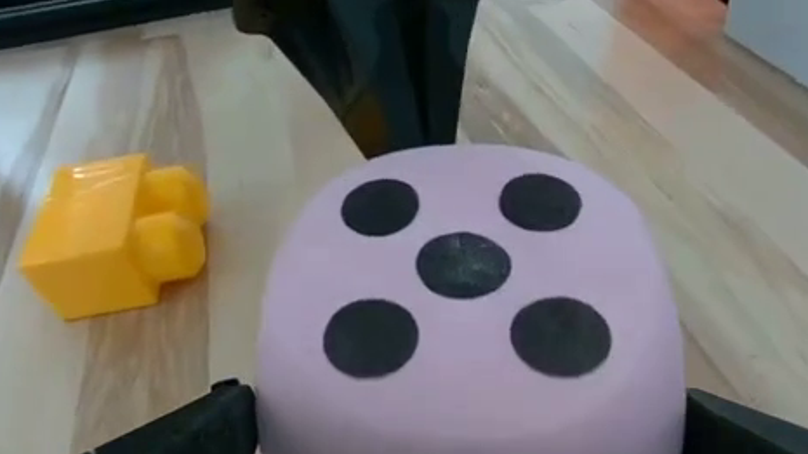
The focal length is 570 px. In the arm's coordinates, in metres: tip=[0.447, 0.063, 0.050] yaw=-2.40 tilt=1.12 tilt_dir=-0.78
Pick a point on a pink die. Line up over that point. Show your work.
Pink die: pixel (471, 390)
Where the gripper would land: (468, 408)
Error right in the picture ≈ 0.001 m
Error up in the picture ≈ -0.008 m (as if seen from straight overhead; perspective puts the point's pixel above the landing spot)
Picture right, in the arm's axes = (cos(yaw), sin(yaw)) = (cos(-2.40), sin(-2.40)) = (-0.737, -0.675)
Picture up, in the arm's axes = (-sin(yaw), cos(yaw)) = (0.675, -0.737)
Move = error right × picture right + error up × picture up = 0.001 × (-0.737, -0.675) + (-0.008) × (0.675, -0.737) = (-0.006, 0.005) m
New position = tip + move = (0.447, 0.063) + (-0.006, 0.005) = (0.441, 0.068) m
Distance to move = √((-0.006)² + 0.005²) = 0.008 m
Lined up before the move (within 0.02 m)? 0.008 < 0.02, so yes
